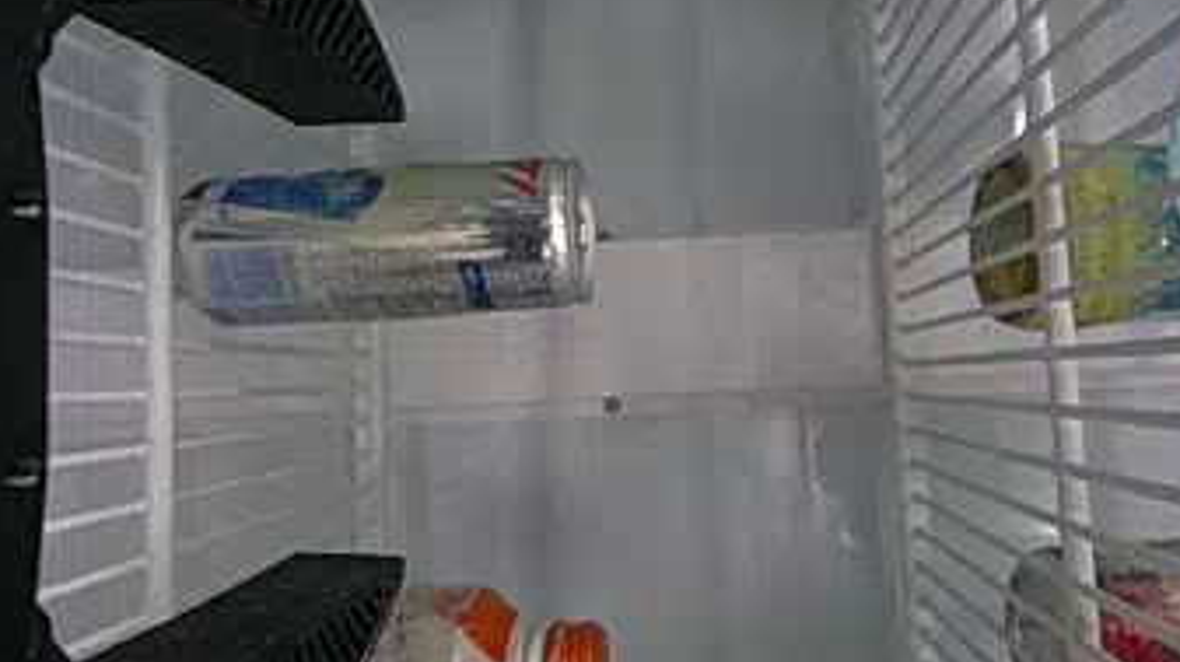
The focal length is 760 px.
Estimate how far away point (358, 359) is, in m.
0.399
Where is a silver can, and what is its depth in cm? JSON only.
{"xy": [421, 239], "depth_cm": 24.5}
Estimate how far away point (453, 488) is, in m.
0.410
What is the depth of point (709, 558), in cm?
40.5
